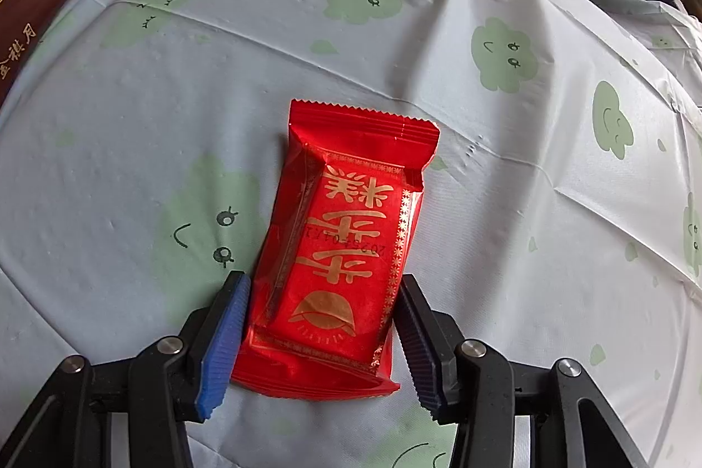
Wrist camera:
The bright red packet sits 0.121 m from the camera.
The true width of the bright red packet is 0.050 m.
